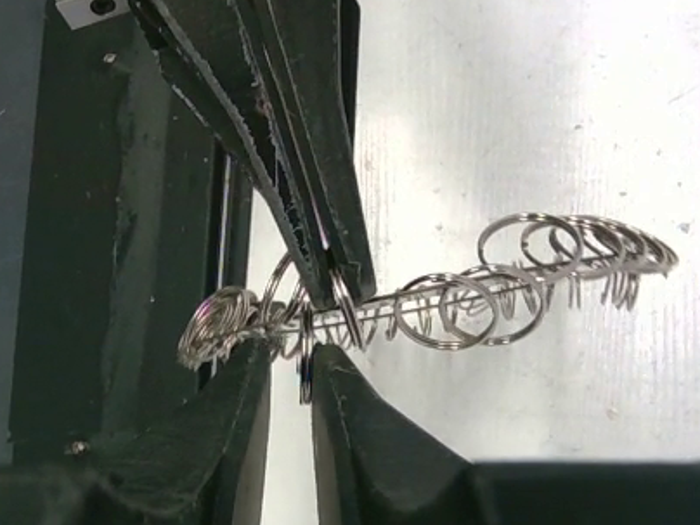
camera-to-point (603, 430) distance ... 32.9 cm
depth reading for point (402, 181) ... 36.7 cm
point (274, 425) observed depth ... 37.3 cm
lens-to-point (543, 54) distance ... 35.5 cm
